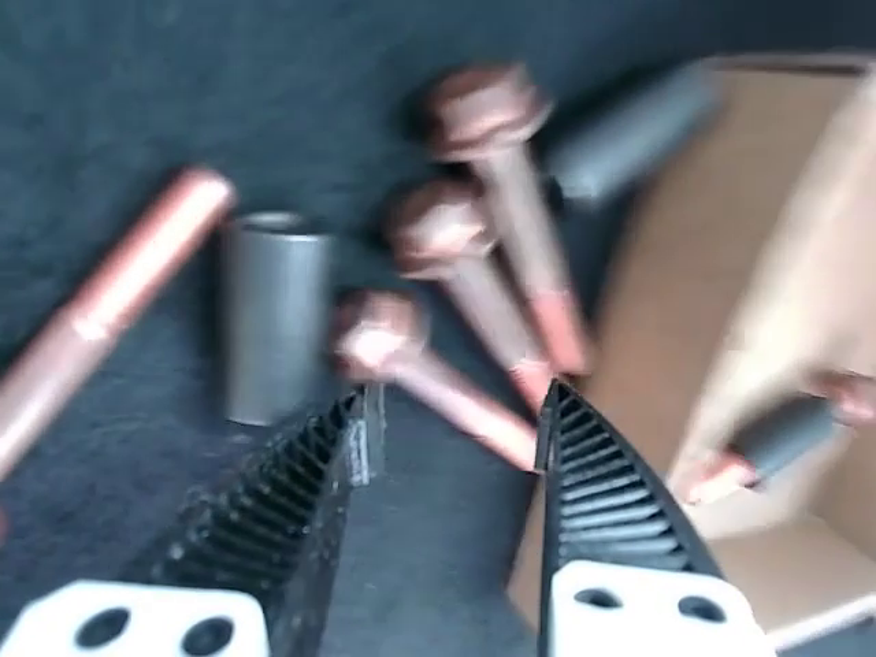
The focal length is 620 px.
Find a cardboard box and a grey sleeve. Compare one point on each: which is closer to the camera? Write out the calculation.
Cardboard box: at (685, 288), depth ≈ 16.7 cm
Grey sleeve: at (274, 315), depth ≈ 14.1 cm
Compare the depths: 14.1 < 16.7
Closer to the camera: grey sleeve
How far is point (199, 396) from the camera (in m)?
0.156
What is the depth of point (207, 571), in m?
0.083
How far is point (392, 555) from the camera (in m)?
0.203
